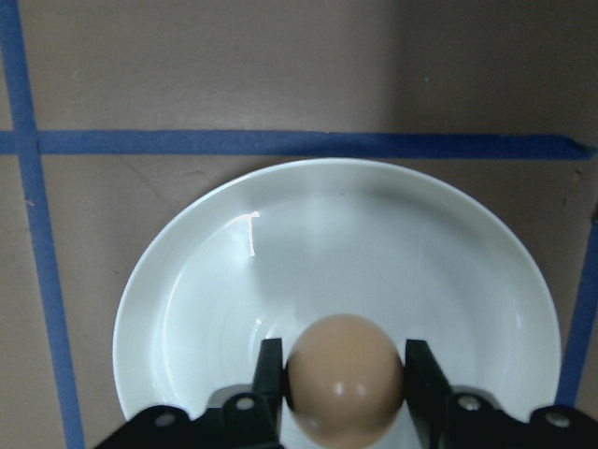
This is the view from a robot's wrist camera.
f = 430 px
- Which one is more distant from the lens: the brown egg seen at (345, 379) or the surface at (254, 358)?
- the surface at (254, 358)
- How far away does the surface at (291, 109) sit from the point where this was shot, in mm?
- 171 millimetres
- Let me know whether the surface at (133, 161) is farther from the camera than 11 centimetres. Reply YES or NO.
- YES
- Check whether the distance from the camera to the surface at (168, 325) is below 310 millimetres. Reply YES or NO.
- YES
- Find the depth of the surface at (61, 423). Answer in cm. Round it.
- 22 centimetres
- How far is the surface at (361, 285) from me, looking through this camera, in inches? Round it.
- 7 inches
